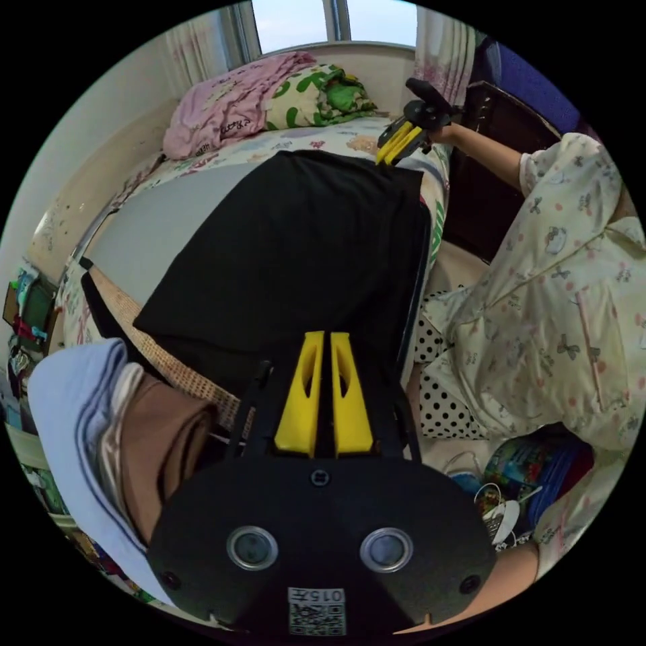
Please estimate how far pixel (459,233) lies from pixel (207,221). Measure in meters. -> 1.550 meters
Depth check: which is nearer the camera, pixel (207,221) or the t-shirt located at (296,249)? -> the t-shirt located at (296,249)
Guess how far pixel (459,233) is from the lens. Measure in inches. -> 43.0 inches
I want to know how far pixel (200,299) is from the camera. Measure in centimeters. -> 28.5 centimeters
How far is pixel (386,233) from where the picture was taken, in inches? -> 12.6 inches
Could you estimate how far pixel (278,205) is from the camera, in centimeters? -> 35.8 centimeters
